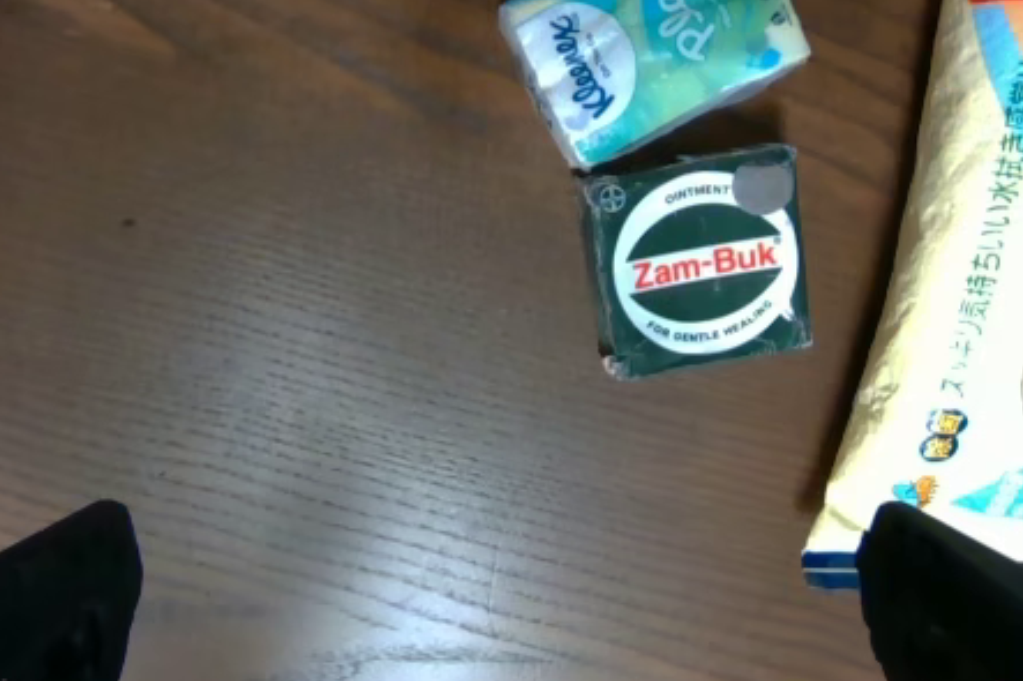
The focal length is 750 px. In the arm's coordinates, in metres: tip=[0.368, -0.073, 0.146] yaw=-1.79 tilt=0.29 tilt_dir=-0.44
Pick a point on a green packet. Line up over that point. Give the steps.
Green packet: at (654, 31)
Where the gripper would land: (460, 303)
Gap right in the image ≈ 0.052 m
Gap up in the image ≈ 0.082 m
Image right, in the arm's axes = (cos(yaw), sin(yaw)) = (cos(-1.79), sin(-1.79)) = (-0.217, -0.976)
Image up, in the arm's axes = (-sin(yaw), cos(yaw)) = (0.976, -0.217)
Move = gap right · image right + gap up · image up = 0.052 · (-0.217, -0.976) + 0.082 · (0.976, -0.217) = (0.069, -0.069) m
Target = tip + move = (0.368, -0.073) + (0.069, -0.069) = (0.437, -0.142) m
Distance to move = √(0.069² + (-0.069)²) = 0.098 m
Already lined up (within 0.02 m)? 0.098 ≥ 0.02, so no
